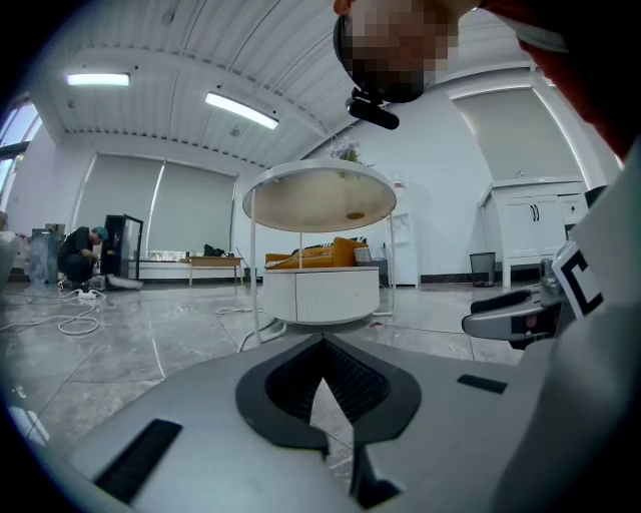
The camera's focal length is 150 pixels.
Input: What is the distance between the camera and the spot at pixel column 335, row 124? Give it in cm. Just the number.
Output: 222.8
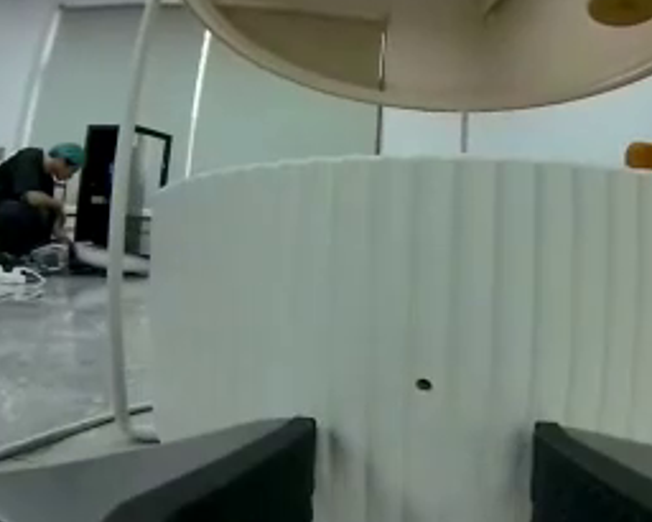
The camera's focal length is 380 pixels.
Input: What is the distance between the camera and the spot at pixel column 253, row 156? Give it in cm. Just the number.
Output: 348.3
